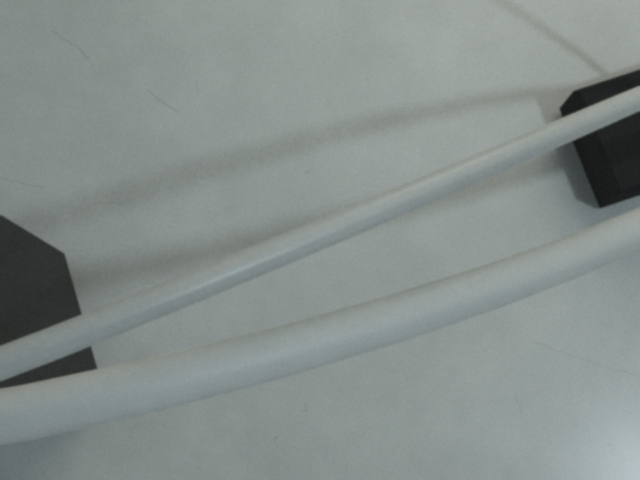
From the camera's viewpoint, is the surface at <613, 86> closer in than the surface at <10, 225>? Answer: no
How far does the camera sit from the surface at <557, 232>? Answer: 0.401 m
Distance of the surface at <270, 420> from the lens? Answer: 0.385 m
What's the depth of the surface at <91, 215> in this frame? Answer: 0.402 m
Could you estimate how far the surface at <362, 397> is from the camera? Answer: 0.387 m
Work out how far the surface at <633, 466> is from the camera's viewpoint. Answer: 0.382 m
